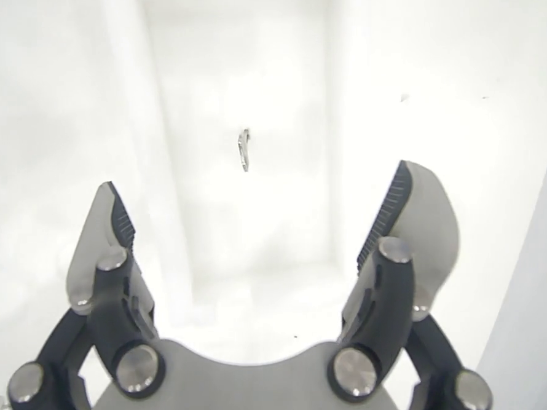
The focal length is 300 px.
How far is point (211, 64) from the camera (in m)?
0.200
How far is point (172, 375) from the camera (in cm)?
5.8
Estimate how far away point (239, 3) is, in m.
0.188
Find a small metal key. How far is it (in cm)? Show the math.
Location: (244, 150)
Edge pixels: (242, 167), (244, 128)
Size in the image = sqrt((244 - 242)**2 + (167 - 128)**2) = 39 px
Physical size ~ 2.9 cm
Depth = focal length * physical size / size in the image = 300 * 2.9 / 39 = 22.3 cm
